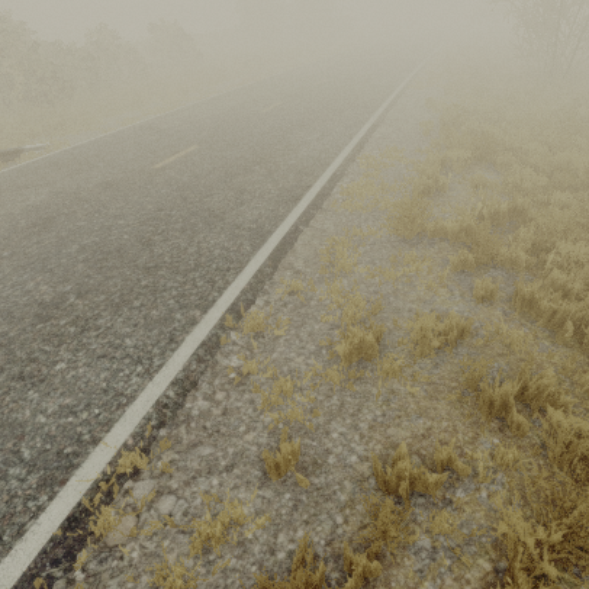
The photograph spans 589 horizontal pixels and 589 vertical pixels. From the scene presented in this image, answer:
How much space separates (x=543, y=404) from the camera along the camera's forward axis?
3.99m

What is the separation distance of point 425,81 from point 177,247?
58.7 feet

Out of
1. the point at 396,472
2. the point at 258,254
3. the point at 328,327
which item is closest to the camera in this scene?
the point at 396,472

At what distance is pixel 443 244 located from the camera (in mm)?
6649

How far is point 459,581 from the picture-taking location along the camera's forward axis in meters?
2.97

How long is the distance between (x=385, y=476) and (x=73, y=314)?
3901 millimetres

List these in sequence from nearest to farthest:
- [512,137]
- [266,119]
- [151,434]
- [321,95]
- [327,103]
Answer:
[151,434], [512,137], [266,119], [327,103], [321,95]

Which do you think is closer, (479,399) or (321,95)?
(479,399)

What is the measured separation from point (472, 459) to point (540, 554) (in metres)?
0.87

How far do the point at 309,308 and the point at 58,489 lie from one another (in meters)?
2.89

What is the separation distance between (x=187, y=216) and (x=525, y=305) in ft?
17.3

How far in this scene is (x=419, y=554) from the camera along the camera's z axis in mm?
3139

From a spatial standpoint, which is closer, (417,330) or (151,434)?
(151,434)

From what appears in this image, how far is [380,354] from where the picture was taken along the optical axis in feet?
15.7

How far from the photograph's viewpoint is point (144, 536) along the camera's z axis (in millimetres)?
3532

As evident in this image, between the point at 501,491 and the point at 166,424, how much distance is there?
2761mm

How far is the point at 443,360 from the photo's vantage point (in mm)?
4599

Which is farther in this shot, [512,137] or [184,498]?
[512,137]

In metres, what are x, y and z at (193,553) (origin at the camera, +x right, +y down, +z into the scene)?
(-0.62, 1.66, 3.36)

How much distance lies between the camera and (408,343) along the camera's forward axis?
485cm

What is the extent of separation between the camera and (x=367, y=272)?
244 inches

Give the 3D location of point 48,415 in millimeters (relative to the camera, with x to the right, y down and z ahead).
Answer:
(-2002, 970, 4343)

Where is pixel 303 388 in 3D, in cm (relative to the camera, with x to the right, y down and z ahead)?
(12, 85, 452)
